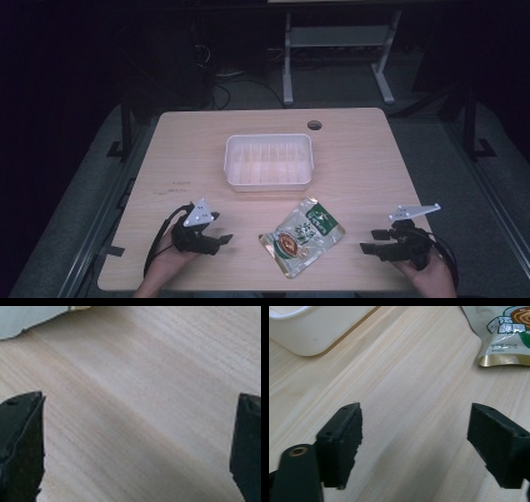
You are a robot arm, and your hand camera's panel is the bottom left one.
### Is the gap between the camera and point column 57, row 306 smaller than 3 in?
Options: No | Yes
No

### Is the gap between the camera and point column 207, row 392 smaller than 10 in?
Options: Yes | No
Yes

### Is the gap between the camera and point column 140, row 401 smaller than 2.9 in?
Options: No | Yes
No

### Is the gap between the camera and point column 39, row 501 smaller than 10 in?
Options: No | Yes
Yes

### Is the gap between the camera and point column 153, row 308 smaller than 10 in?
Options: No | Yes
Yes

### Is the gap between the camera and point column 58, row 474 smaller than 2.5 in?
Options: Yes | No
No

